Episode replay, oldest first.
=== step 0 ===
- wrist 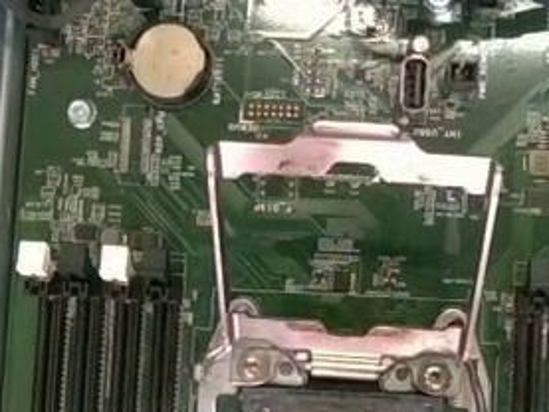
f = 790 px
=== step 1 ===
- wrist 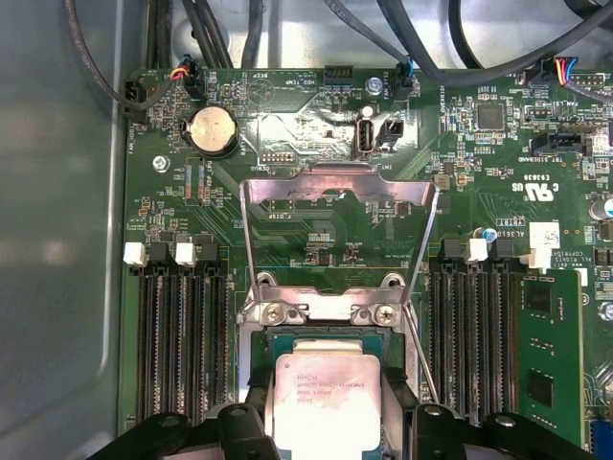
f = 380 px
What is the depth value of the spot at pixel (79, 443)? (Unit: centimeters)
14.0
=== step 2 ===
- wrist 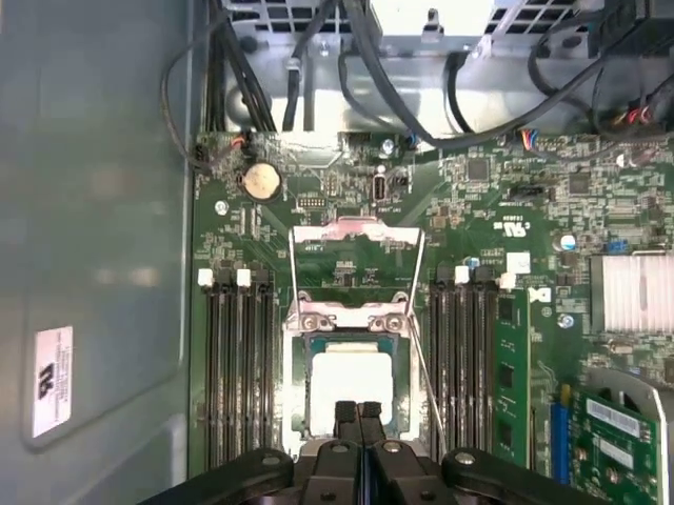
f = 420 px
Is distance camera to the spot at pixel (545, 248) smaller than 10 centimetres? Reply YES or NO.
NO
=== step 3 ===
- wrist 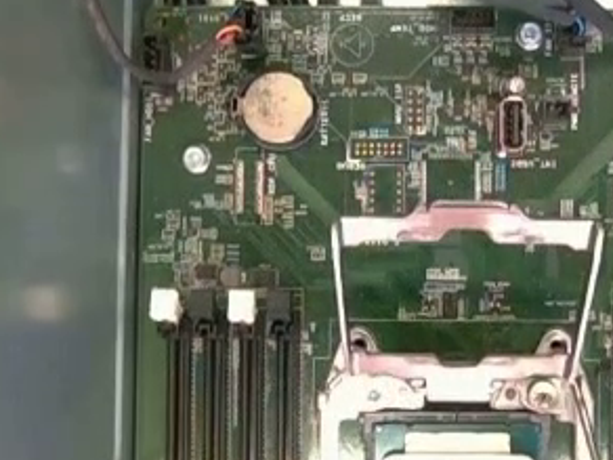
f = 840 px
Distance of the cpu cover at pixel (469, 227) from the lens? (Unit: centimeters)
22.6
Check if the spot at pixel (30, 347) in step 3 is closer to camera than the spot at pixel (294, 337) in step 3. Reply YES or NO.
YES
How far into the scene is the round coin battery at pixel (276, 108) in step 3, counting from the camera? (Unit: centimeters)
23.3
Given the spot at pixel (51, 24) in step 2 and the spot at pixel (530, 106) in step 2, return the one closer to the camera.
spot at pixel (51, 24) in step 2
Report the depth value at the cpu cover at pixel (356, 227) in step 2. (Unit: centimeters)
23.6
